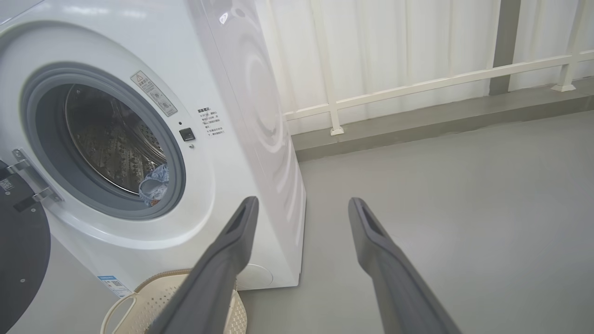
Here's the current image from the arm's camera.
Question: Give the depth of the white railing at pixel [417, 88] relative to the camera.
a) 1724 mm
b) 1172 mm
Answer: b

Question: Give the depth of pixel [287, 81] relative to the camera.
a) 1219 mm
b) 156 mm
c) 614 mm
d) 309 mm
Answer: a

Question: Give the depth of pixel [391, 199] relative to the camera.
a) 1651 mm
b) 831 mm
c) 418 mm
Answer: b

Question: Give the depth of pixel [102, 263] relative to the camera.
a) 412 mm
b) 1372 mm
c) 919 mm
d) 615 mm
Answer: d

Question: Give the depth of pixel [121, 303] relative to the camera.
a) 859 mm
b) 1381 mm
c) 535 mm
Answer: c

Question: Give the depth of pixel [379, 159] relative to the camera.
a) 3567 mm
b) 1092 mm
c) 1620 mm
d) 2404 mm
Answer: b

